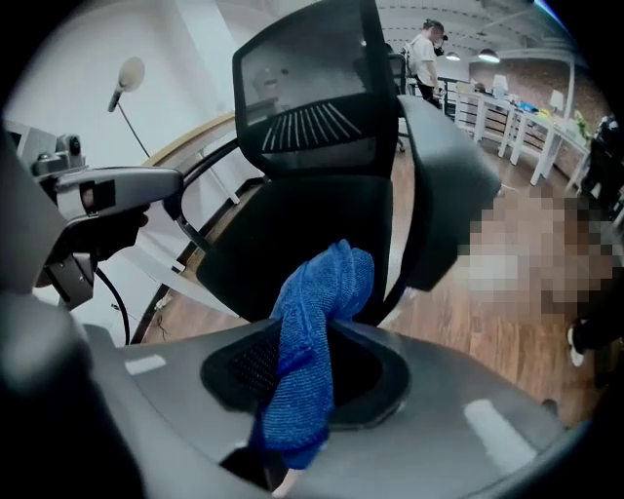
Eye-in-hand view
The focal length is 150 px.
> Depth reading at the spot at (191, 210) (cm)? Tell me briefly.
It's about 118.2 centimetres away.
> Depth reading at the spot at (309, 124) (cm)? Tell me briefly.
It's about 33.3 centimetres away.
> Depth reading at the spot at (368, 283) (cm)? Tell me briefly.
It's about 11.2 centimetres away.
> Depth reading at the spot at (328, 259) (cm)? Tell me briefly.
It's about 11.8 centimetres away.
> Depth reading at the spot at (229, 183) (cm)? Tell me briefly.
It's about 146.0 centimetres away.
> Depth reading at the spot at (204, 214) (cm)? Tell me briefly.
It's about 131.1 centimetres away.
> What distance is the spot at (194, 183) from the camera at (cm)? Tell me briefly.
Close to 114.1 centimetres.
